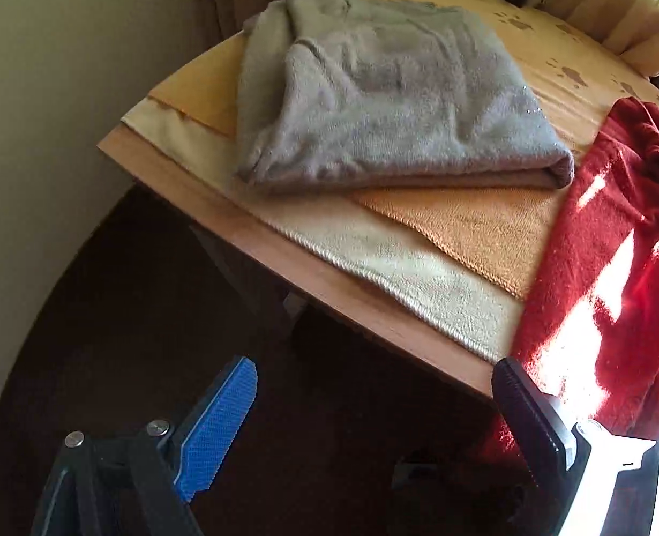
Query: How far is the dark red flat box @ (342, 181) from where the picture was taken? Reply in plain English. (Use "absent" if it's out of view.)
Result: absent
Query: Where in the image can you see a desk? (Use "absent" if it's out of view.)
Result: (315, 259)
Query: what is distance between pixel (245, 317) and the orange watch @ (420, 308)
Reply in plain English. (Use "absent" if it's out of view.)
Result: absent
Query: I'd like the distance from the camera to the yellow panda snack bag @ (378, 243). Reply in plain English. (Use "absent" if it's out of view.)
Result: absent
